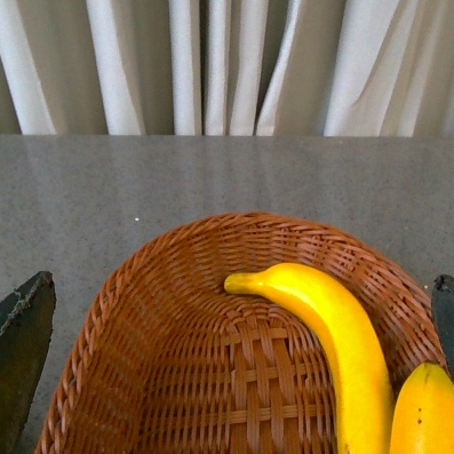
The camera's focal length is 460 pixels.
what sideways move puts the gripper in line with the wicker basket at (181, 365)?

1.1 in to the left, approximately.

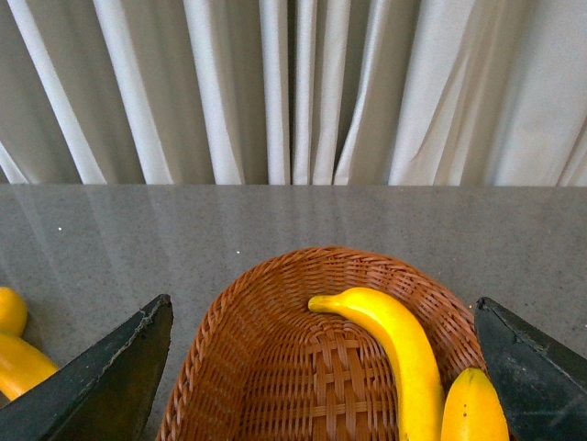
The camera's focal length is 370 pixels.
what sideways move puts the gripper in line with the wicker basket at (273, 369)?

1.1 in to the left, approximately.

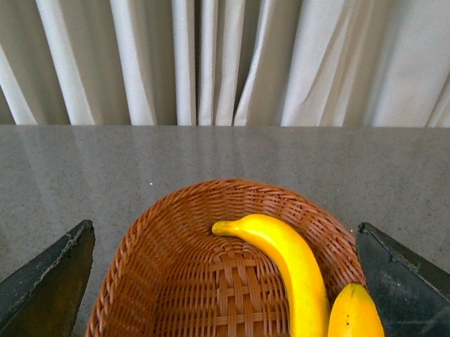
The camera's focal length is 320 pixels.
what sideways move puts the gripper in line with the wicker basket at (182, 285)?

1.1 in to the left, approximately.

